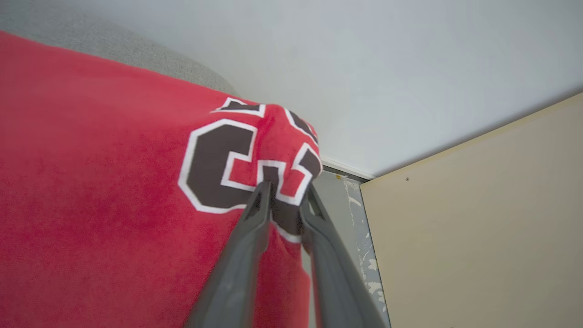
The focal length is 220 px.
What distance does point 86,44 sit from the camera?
0.668 feet

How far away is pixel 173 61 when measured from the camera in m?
0.271

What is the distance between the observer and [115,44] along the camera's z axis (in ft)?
0.745
